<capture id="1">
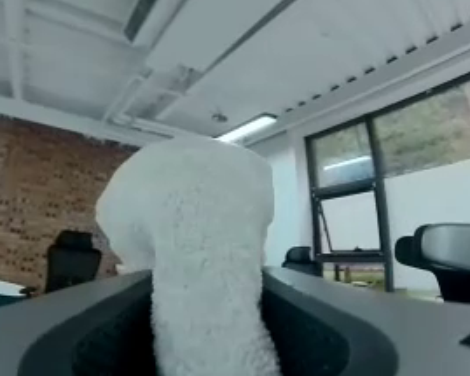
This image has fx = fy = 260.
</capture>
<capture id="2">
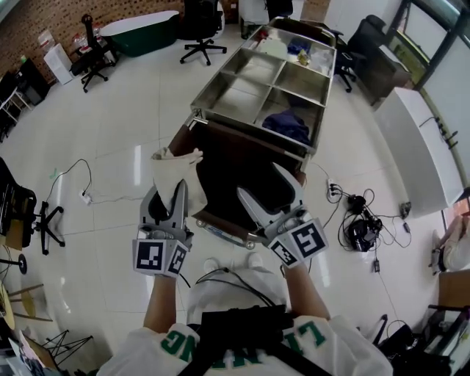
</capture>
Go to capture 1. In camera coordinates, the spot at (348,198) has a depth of 3.42 meters.
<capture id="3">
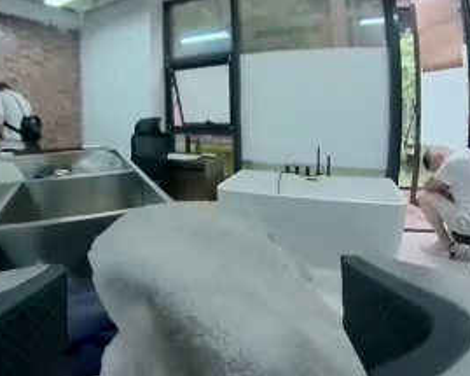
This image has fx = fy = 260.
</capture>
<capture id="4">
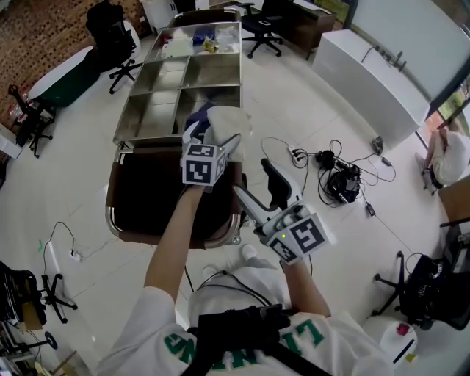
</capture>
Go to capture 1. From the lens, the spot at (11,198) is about 2.58 meters away.
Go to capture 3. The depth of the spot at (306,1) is 2.44 meters.
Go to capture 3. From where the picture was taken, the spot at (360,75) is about 2.53 meters away.
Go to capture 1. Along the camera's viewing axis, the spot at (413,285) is 2.67 meters out.
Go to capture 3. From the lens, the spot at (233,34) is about 2.73 meters away.
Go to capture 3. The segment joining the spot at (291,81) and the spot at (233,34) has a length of 0.89 meters.
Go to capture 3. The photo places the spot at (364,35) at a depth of 2.40 meters.
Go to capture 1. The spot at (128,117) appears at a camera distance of 3.12 meters.
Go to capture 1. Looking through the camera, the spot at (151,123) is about 3.36 meters away.
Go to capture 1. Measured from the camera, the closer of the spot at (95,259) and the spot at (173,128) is the spot at (95,259).
